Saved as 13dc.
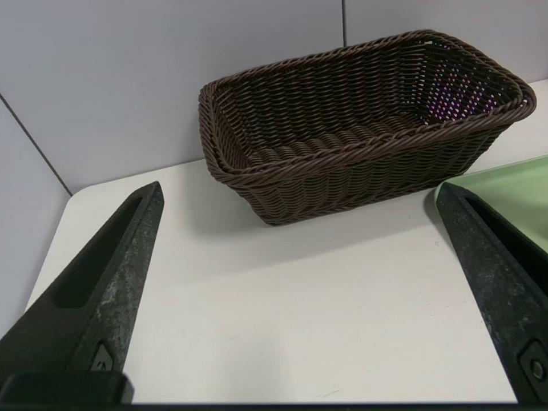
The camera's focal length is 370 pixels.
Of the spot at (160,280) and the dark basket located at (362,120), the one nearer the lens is the spot at (160,280).
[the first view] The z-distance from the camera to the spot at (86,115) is 44.3cm.
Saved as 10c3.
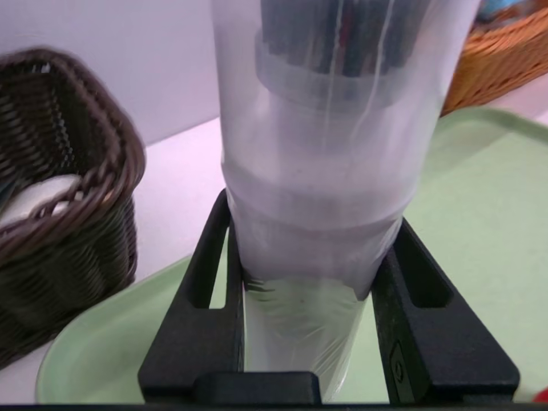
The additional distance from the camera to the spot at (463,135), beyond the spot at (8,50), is 5.1cm.
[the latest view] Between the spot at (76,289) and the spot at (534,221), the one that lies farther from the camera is the spot at (534,221).
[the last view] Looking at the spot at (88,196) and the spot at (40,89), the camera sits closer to the spot at (88,196).
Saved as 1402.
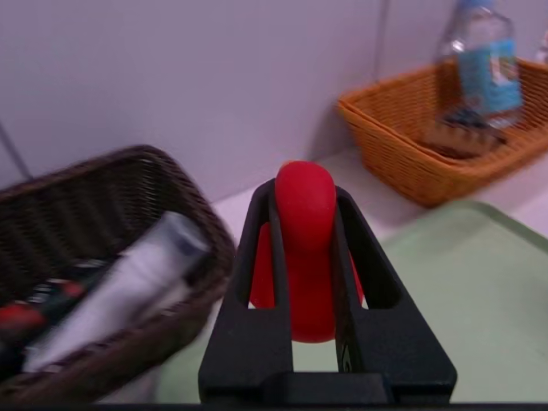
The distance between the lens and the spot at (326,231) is 10.7cm.
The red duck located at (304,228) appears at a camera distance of 10.6cm.
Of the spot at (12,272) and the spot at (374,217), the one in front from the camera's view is the spot at (12,272).
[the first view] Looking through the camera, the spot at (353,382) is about 26.7cm away.
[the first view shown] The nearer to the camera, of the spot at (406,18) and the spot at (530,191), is the spot at (530,191).
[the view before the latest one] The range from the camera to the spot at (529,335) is 18.5cm.
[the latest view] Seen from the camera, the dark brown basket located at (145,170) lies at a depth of 35.1cm.
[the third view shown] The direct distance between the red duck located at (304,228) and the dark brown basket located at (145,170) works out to 28.2cm.
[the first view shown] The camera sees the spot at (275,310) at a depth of 32.0cm.
